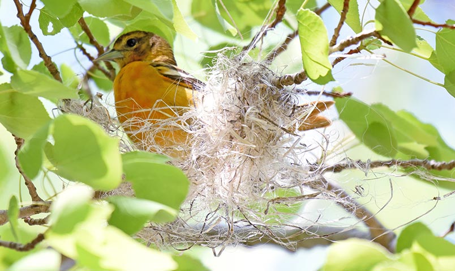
What's the straight distance from the spot at (126, 206) over to the female baltimore oriole @ (162, 92)?
=> 204 millimeters
Next, the distance between the spot at (227, 73) and the spot at (350, 122).
=> 82 millimeters
From the camera, how far is the female baltimore oriole @ (162, 92)?
=> 570 millimeters
I want to know how far the spot at (350, 122) is from the camera.
=> 524 millimeters
Where along the depth axis is the spot at (254, 192), counting from the camera?
=> 520 millimeters
quick check: the spot at (227, 73) or the spot at (126, 206) closer to cam?
=> The spot at (126, 206)
